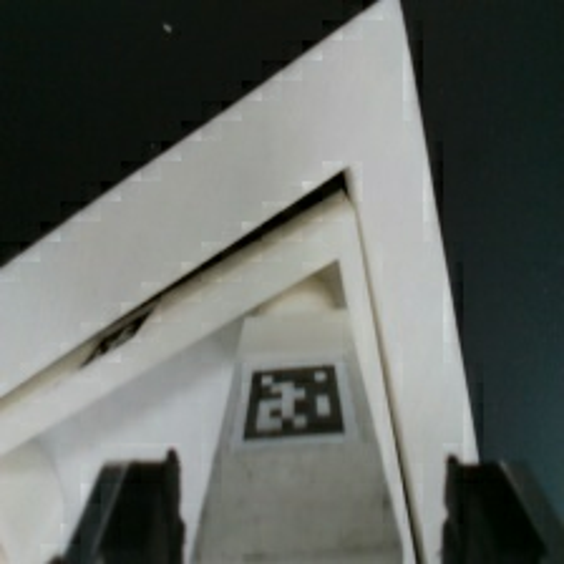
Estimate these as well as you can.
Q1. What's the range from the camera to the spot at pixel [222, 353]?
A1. 14.6 centimetres

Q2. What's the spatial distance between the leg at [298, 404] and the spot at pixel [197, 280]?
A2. 5.2 centimetres

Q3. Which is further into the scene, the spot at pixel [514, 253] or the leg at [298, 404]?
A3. the spot at pixel [514, 253]

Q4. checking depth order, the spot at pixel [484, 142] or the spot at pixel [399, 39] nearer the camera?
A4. the spot at pixel [399, 39]

